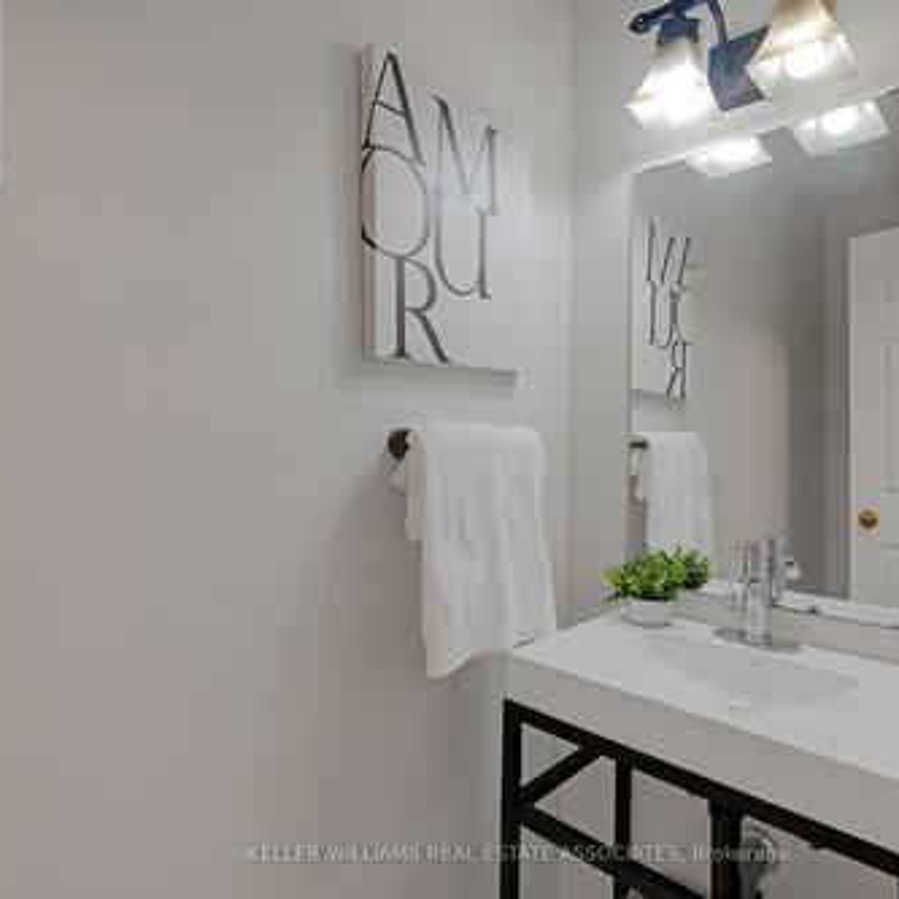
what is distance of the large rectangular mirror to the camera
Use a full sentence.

The distance from the camera to the large rectangular mirror is 110.5cm.

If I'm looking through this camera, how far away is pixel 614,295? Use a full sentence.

The range from the camera to pixel 614,295 is 130.4cm.

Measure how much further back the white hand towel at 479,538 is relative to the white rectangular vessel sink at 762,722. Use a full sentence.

The extra depth of the white hand towel at 479,538 over the white rectangular vessel sink at 762,722 is 20.0cm.

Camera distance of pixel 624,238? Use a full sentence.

As far as I can tell, pixel 624,238 is 128.3cm from the camera.

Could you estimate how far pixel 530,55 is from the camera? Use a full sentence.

In this image, the depth of pixel 530,55 is roughly 127.3cm.

